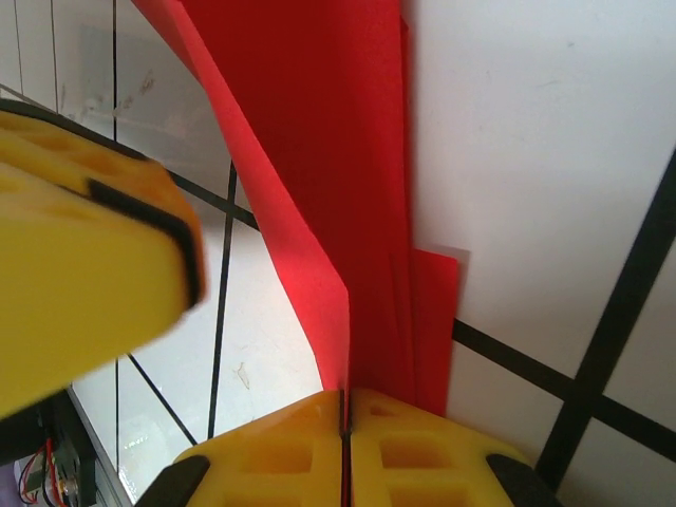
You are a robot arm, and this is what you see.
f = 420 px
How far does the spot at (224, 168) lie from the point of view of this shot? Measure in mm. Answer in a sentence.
From the viewpoint of this photo, the spot at (224, 168) is 124 mm away.
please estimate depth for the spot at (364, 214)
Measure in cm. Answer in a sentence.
In camera coordinates, the spot at (364, 214) has a depth of 8.0 cm.
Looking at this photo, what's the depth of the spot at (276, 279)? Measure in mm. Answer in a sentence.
Seen from the camera, the spot at (276, 279) lies at a depth of 113 mm.
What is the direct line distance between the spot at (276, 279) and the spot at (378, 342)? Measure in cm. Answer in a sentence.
Taking depth into account, the spot at (276, 279) and the spot at (378, 342) are 4.1 cm apart.
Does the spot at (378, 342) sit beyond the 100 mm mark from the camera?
nope
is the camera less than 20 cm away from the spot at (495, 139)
yep
